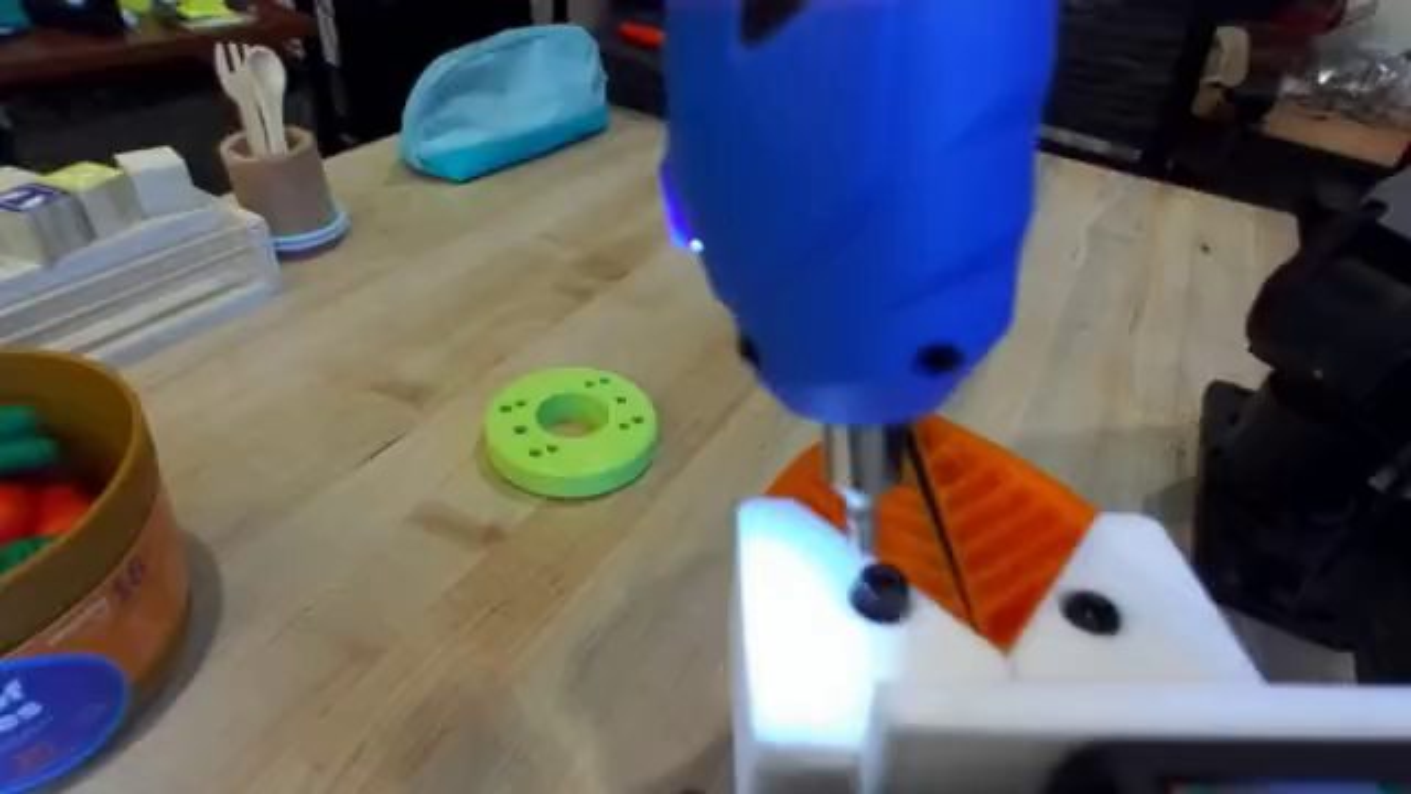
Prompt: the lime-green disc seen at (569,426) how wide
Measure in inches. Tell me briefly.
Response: It measures about 3.3 inches.

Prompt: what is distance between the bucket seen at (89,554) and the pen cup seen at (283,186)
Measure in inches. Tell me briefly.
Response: Just about 14.1 inches.

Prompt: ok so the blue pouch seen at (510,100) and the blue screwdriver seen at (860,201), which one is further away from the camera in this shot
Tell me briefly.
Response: It's the blue pouch.

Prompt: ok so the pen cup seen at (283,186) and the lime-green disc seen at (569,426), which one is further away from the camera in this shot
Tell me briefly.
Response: The pen cup is deeper.

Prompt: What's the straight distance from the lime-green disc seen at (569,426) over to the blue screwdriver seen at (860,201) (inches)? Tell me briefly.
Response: Around 14.0 inches, point to point.

